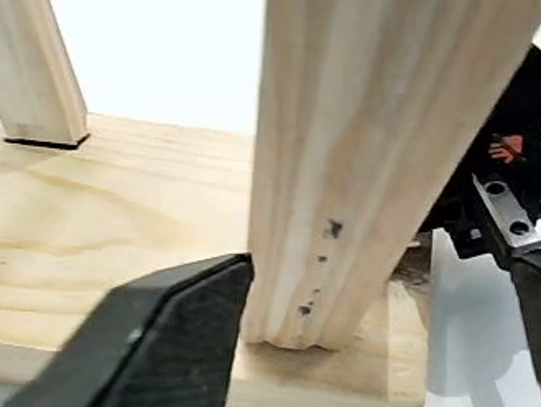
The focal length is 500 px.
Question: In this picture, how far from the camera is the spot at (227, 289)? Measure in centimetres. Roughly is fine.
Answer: 9 centimetres.

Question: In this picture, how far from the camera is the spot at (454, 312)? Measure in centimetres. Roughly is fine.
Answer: 21 centimetres.

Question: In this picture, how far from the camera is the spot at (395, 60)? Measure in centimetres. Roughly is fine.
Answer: 8 centimetres.

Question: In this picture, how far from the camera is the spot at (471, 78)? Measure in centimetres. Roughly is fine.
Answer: 8 centimetres.

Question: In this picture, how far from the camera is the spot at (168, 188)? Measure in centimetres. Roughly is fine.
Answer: 24 centimetres.

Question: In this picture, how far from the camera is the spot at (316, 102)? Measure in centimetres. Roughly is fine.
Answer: 10 centimetres.

